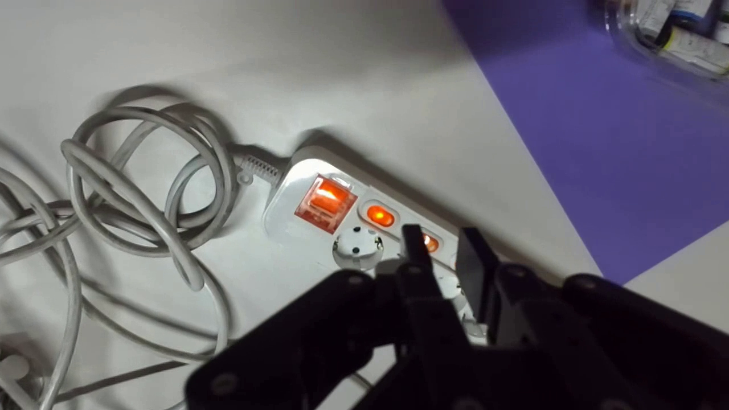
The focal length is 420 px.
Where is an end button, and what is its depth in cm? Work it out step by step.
Location: (381, 215)
Opposite edges: (368, 208), (392, 224)
Size in pixels = sqrt((392 - 368)^2 + (224 - 208)^2) = 29 px
Actual size: about 2.2 cm
Depth = focal length * actual size / size in pixels = 420 * 2.2 / 29 = 31.9 cm
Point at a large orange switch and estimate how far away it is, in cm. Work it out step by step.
Location: (327, 200)
Opposite edges: (313, 224), (341, 181)
Size in pixels = sqrt((341 - 313)^2 + (224 - 181)^2) = 51 px
Actual size: about 3.8 cm
Depth = focal length * actual size / size in pixels = 420 * 3.8 / 51 = 31.3 cm
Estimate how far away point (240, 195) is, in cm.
32.9
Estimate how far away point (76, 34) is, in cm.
27.6
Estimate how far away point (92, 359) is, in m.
0.373
